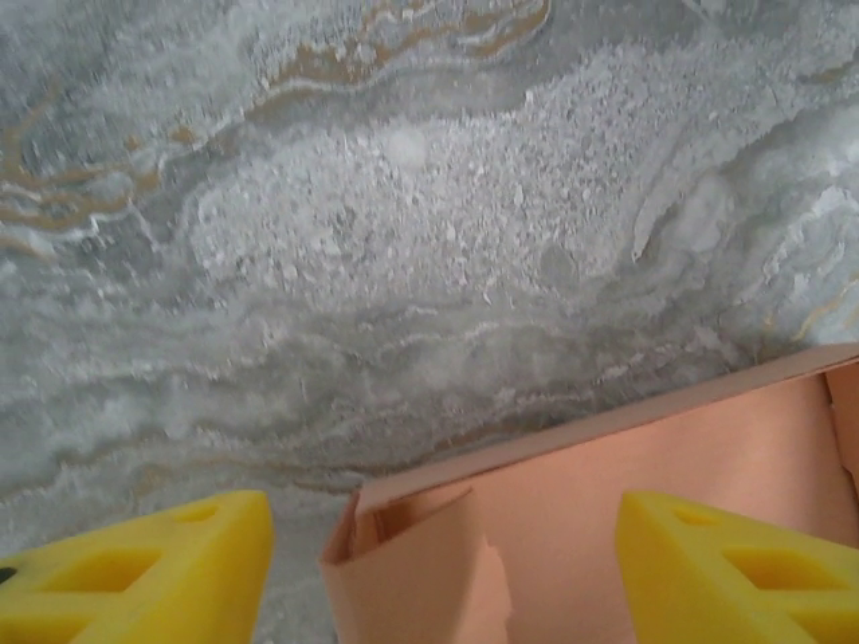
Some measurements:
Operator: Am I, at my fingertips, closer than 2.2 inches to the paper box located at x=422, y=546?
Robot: Yes
